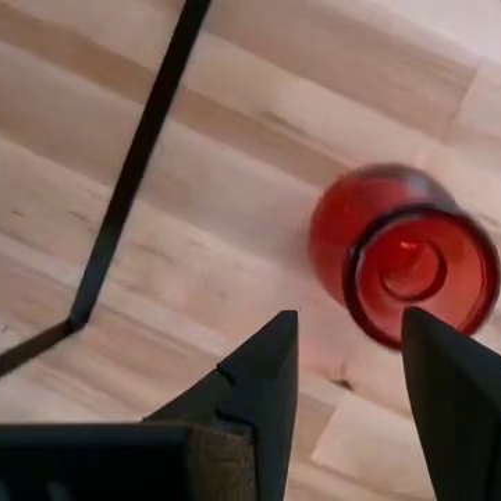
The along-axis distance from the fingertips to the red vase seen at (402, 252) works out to 0.032 meters.
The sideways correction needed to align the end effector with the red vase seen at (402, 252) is 0.018 meters to the right.
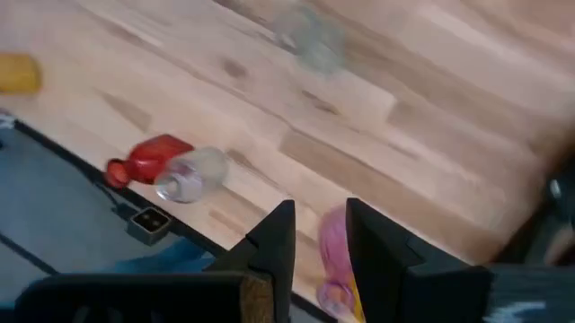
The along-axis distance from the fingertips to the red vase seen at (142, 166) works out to 0.235 meters.
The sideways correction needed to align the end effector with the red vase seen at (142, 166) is 0.196 meters to the left.
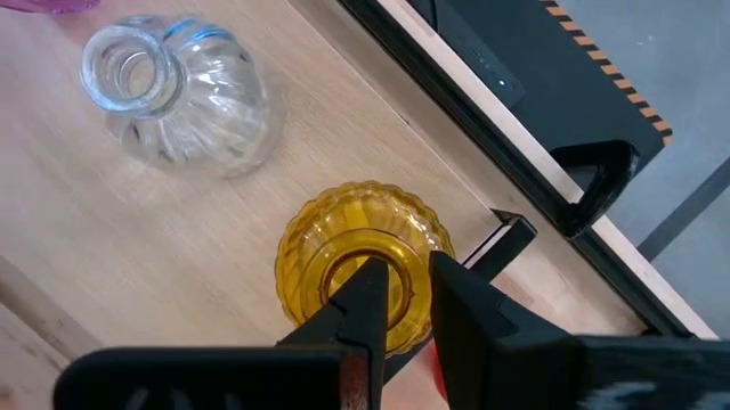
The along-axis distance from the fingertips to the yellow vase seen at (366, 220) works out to 0.011 meters.
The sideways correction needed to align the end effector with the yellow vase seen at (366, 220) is 0.012 meters to the left.
